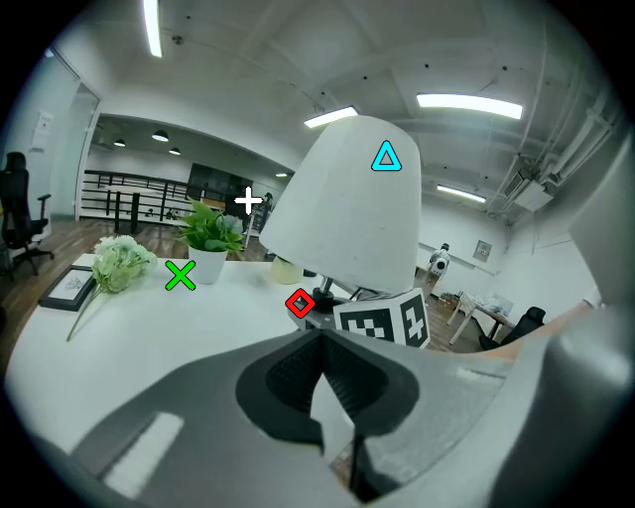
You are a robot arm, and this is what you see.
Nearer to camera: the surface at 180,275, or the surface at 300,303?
surface at 300,303
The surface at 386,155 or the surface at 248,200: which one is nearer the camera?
surface at 386,155
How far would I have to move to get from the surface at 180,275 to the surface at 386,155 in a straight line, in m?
0.49
